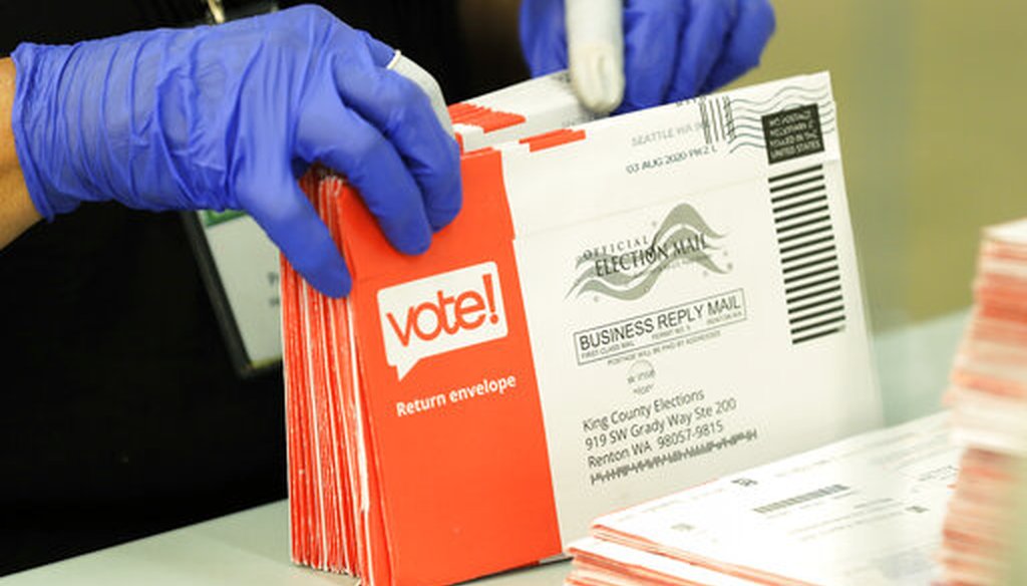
[request] distance from camera to the bundle of mail at (573, 329)?
[reply] 79.2 centimetres
[request] Tell me how far into the scene the official election mail logo at (647, 257) sits, measured from the camera.
[reply] 80.3 centimetres
[request] In three-dimensional space, how far apart are the speech bubble logo at (440, 315) and the postal barcode at (808, 253)?
[reply] 16.9 centimetres
[request] what depth is the postal barcode at (808, 253) at
[reply] 83.7 centimetres
[request] what is distance of the speech bubble logo at (440, 315) to the camera
[reply] 77.0 centimetres
